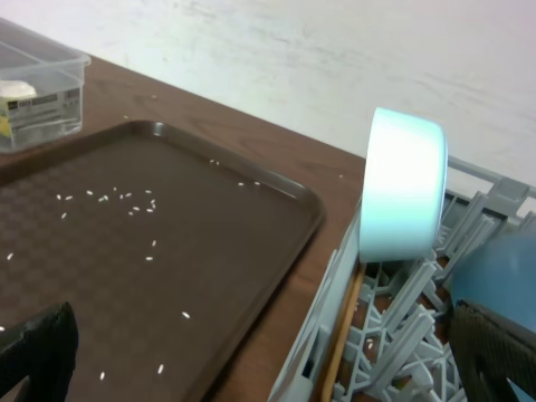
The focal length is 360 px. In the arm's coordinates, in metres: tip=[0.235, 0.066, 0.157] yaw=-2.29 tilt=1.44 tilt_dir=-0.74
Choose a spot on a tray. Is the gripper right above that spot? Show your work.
Tray: pixel (19, 250)
Where the gripper would land: below the picture
Gap right in the picture ≈ -0.179 m
Gap up in the picture ≈ 0.166 m
Picture right, in the arm's axes = (cos(yaw), sin(yaw)) = (cos(-2.29), sin(-2.29)) = (-0.659, -0.752)
Picture up, in the arm's axes = (-sin(yaw), cos(yaw)) = (0.752, -0.659)
Move = gap right × picture right + gap up × picture up = -0.179 × (-0.659, -0.752) + 0.166 × (0.752, -0.659) = (0.243, 0.025) m
Goal = tip + move = (0.235, 0.066) + (0.243, 0.025) = (0.478, 0.091) m
Distance to move = √(0.243² + 0.025²) = 0.244 m
Lined up (within 0.02 m)? 0.244 ≥ 0.02, so no
